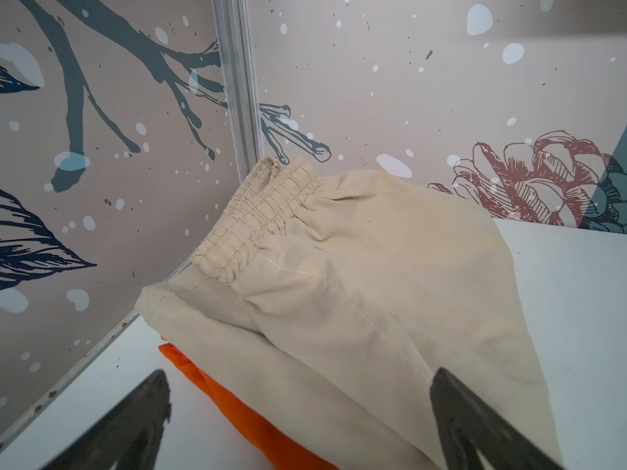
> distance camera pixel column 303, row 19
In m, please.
Roughly 0.398 m.
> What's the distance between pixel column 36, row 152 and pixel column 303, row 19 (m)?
Estimated: 0.379 m.
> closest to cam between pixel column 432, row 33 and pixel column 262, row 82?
Pixel column 432, row 33 is closer to the camera.
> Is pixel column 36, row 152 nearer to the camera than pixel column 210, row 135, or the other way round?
Should be pixel column 36, row 152.
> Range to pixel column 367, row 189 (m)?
Maybe 0.297 m.
